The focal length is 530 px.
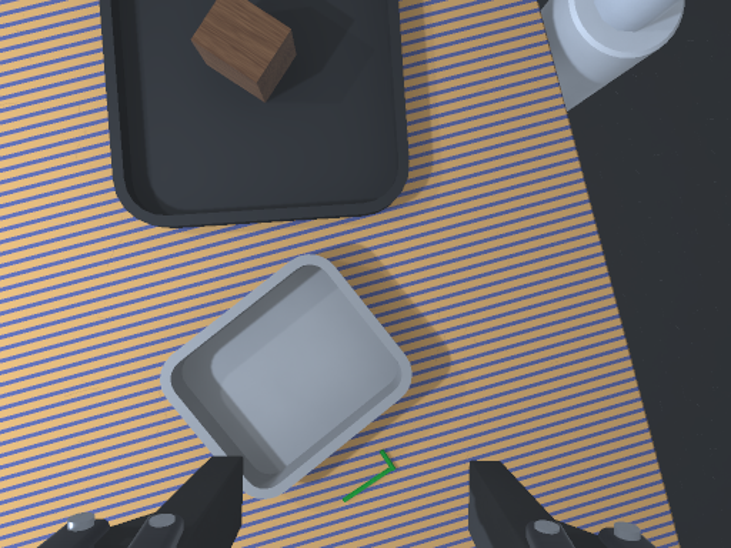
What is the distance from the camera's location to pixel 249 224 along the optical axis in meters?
0.405

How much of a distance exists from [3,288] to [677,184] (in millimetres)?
1354

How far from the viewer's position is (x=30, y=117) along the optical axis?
397 millimetres

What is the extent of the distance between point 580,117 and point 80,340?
3.913 feet

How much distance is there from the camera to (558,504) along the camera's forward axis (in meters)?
0.420

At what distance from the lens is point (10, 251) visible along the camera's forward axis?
0.397 m

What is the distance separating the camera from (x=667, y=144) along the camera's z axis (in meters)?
1.266

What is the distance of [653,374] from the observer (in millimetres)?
1271

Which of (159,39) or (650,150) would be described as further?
(650,150)

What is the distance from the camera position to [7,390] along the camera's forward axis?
0.398 metres

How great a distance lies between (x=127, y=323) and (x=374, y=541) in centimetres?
25.3

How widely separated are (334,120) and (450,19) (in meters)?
0.120

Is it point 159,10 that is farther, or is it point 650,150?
point 650,150

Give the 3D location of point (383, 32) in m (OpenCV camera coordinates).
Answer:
(0.014, -0.184, 0.406)

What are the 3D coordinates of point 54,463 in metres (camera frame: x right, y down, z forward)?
(-0.233, 0.142, 0.400)

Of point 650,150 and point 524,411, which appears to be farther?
point 650,150

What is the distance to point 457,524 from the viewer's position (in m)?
0.416
